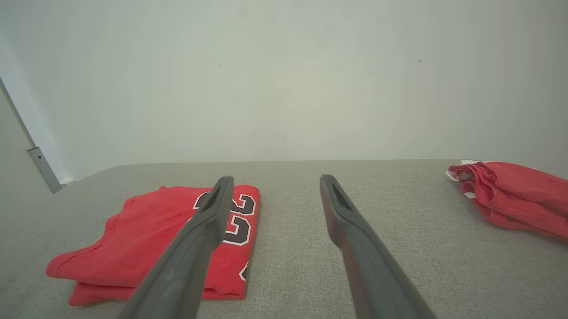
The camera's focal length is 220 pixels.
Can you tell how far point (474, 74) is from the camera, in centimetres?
That's 46 centimetres.
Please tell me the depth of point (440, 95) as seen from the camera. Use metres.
The depth is 0.50 metres.
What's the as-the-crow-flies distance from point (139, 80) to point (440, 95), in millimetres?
My estimate is 758 millimetres.
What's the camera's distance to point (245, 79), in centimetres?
Somewhere near 54 centimetres.
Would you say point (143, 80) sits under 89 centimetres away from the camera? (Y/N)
Y
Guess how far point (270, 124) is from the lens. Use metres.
0.58 metres, roughly.
